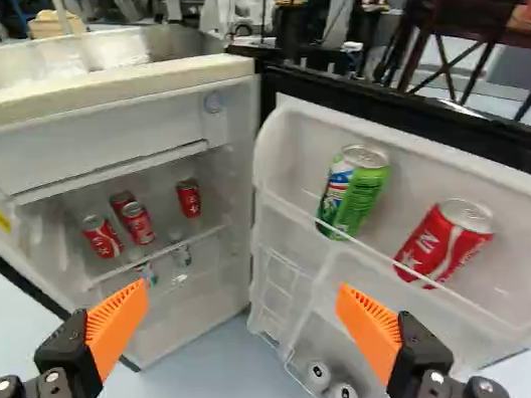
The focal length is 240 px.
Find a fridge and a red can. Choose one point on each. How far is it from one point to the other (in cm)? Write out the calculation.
Fridge: pixel (15, 164), depth ≈ 33.2 cm
Red can: pixel (455, 229), depth ≈ 22.9 cm
Offset in the image plane ≈ 53.4 cm
Depth offset = 33.2 - 22.9 = 10.3 cm
Total distance = √(offset in the image plane² + depth offset²) = √(53.4² + 10.3²) = 54.4 cm
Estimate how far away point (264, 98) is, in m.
0.37
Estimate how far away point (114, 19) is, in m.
5.99
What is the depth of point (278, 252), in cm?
46.7
